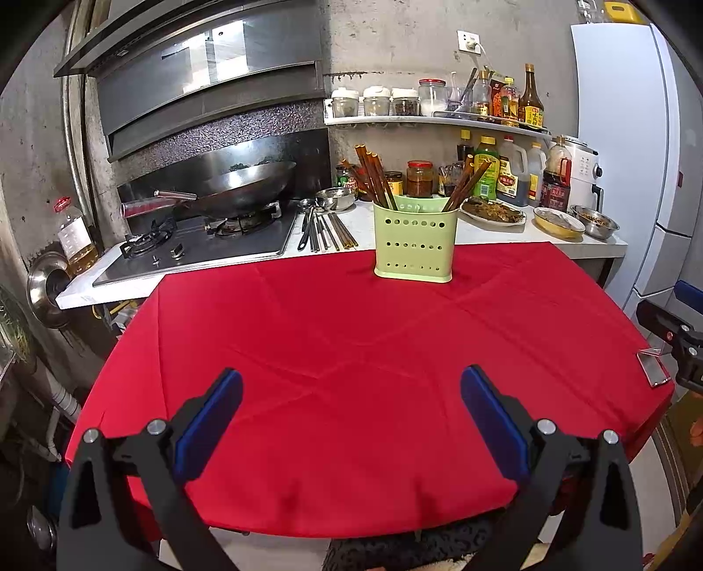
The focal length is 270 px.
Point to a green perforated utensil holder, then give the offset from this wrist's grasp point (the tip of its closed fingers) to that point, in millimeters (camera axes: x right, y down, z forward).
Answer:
(413, 244), offset (105, -121, 307)

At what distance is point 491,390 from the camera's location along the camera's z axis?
0.289 feet

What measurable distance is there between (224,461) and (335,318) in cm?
25.6

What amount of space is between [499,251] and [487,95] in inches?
23.15

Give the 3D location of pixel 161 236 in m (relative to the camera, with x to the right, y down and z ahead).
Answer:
(-0.662, -0.209, 0.764)

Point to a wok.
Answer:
(237, 189)

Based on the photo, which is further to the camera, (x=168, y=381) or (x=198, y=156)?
(x=198, y=156)

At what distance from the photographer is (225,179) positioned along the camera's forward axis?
2.564ft

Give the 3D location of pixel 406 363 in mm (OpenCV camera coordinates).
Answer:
(70, 84, 329)

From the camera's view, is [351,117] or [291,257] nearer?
[291,257]

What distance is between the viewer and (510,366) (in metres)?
0.301

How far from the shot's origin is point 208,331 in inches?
15.65

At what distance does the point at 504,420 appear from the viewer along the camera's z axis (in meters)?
0.072

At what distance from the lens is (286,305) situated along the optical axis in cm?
43.9

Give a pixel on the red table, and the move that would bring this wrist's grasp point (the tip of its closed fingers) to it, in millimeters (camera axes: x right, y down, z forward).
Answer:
(352, 360), offset (2, 48, 208)

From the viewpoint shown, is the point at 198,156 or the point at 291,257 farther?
the point at 198,156

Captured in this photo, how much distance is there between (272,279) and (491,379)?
41.5cm

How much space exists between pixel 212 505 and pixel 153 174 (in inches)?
44.35

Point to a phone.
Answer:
[653,369]

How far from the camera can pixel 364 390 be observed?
0.302 meters

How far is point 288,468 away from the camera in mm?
228
